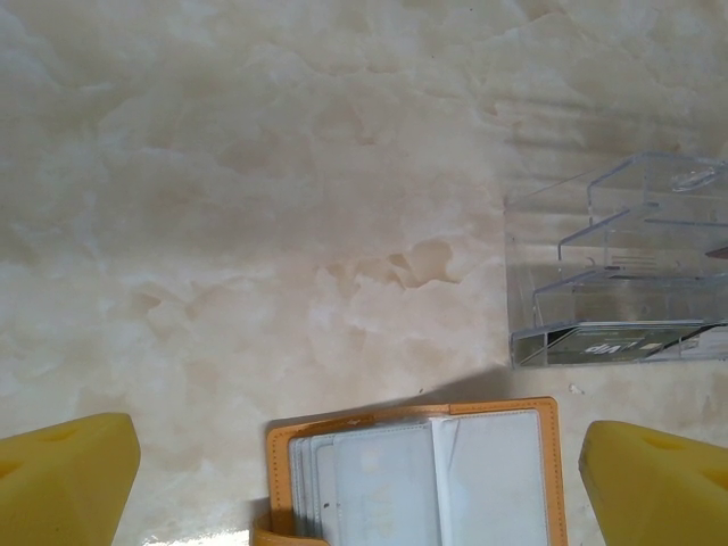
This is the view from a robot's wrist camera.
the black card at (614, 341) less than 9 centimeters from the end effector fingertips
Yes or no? no
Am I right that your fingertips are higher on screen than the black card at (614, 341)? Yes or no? no
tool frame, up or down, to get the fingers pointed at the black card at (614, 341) down
